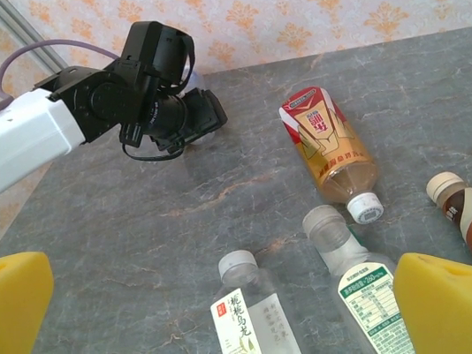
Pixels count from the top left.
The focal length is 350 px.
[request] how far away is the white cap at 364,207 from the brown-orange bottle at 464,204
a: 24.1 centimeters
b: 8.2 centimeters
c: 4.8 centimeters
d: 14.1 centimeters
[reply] b
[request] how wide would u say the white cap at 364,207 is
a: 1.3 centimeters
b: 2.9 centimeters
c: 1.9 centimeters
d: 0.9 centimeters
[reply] b
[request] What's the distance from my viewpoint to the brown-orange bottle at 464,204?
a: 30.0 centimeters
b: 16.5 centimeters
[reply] a
